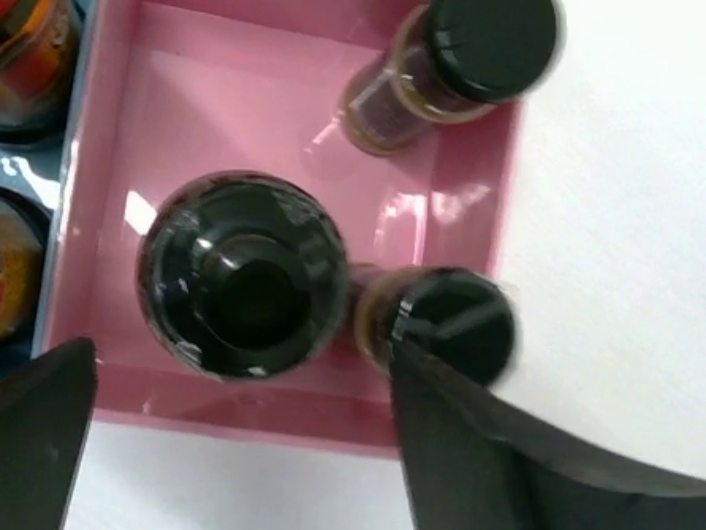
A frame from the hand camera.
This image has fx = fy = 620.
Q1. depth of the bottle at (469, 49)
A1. 175 millimetres

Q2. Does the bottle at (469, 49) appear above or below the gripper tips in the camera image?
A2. above

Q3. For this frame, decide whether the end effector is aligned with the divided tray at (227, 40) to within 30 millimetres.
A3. yes

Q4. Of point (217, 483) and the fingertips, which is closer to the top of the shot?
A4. the fingertips

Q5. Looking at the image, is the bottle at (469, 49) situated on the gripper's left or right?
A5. right

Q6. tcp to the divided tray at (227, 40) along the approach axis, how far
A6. 170 millimetres

